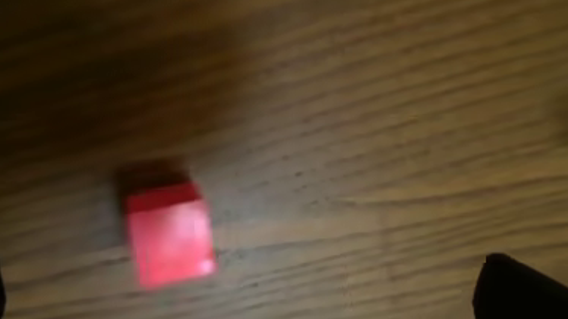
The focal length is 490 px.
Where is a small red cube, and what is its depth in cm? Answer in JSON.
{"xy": [170, 230], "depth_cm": 16.6}
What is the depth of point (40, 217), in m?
0.181
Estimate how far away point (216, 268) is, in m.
0.194
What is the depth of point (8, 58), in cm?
17.5
